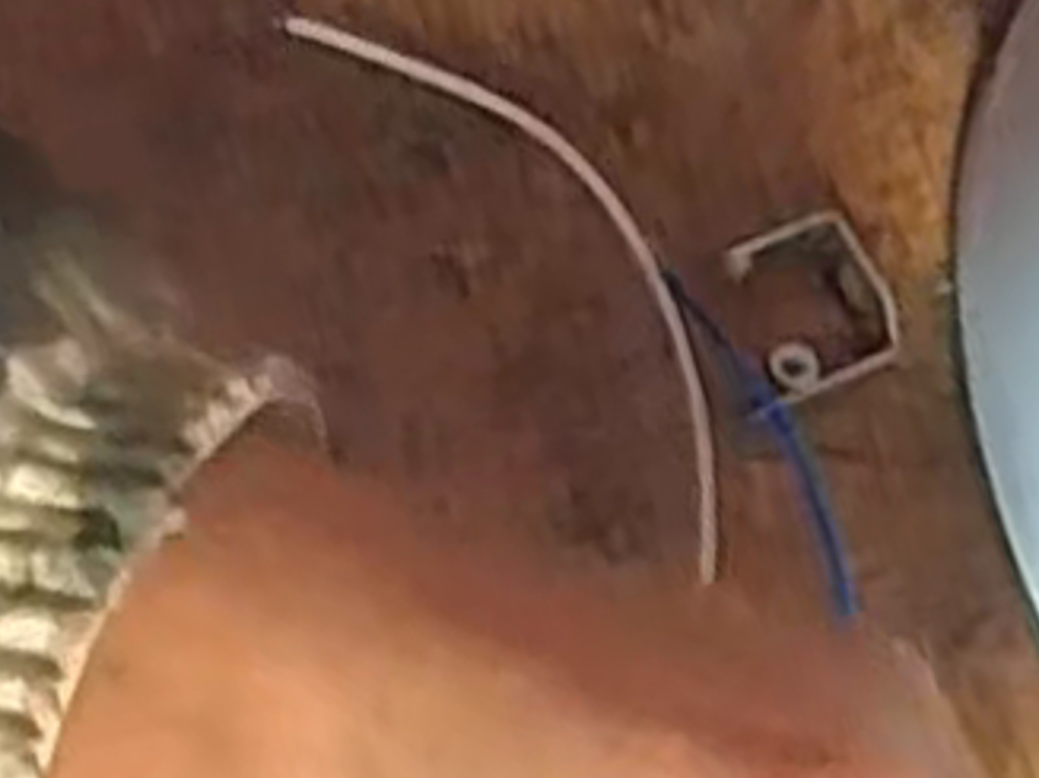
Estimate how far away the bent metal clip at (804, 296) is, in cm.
33.6
